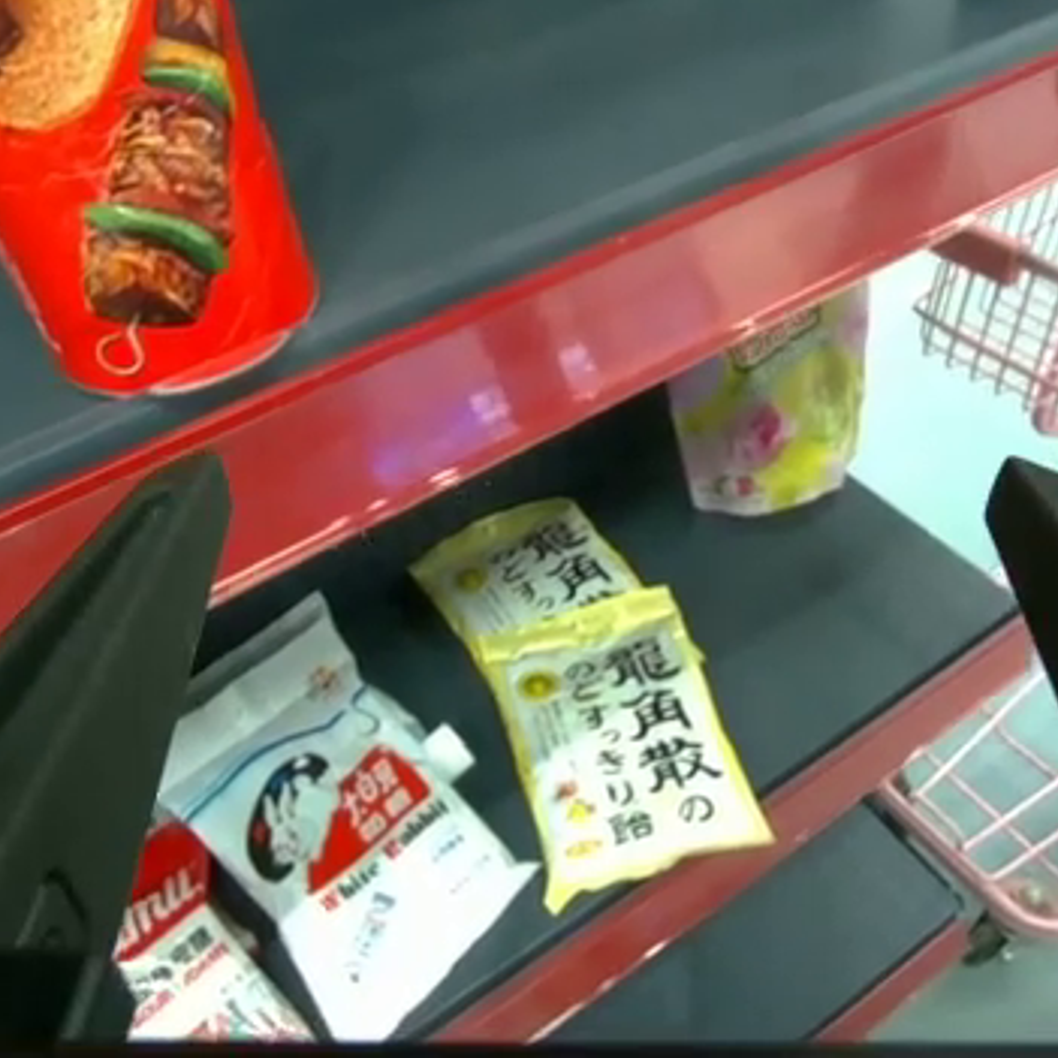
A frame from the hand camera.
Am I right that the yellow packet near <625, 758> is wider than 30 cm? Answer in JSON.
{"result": false}
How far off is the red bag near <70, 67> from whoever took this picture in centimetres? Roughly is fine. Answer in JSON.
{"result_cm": 18}
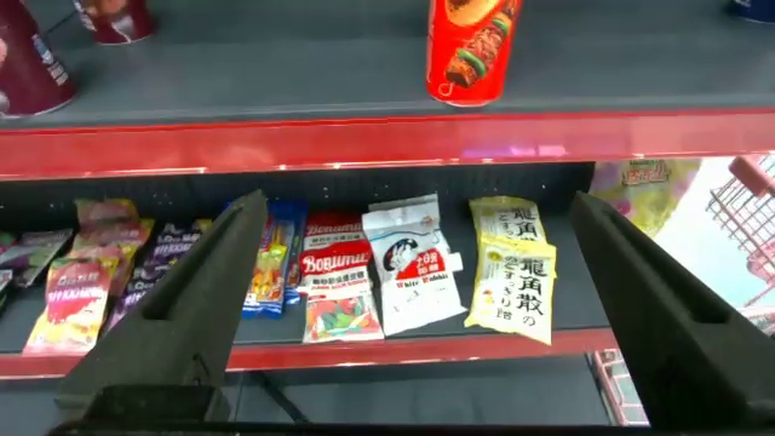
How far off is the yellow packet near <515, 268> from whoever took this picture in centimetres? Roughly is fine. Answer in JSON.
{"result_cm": 69}
